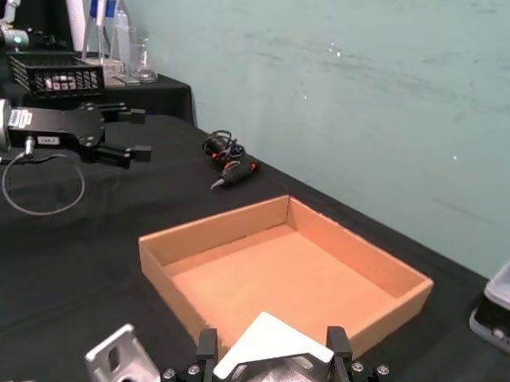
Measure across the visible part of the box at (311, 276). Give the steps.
True span ~ 26.7 cm
Opposite edges: (146, 276), (424, 276)
Apparent span = 424 - 146 = 278 px
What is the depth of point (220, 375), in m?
0.14
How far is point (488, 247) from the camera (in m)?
0.65
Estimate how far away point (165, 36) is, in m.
1.45
